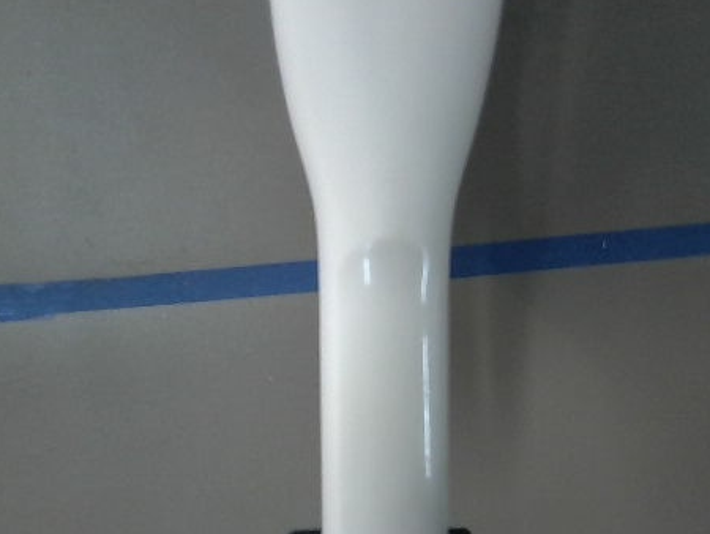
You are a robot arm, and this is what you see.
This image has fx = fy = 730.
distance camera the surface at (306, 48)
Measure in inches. around 4.9 in
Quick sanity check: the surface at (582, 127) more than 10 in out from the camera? no
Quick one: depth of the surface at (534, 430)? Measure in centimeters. around 23.0 cm
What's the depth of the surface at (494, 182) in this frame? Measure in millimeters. around 197 mm
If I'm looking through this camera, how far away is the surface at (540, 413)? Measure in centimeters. around 22.8 cm
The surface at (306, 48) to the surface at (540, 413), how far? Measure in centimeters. around 14.7 cm
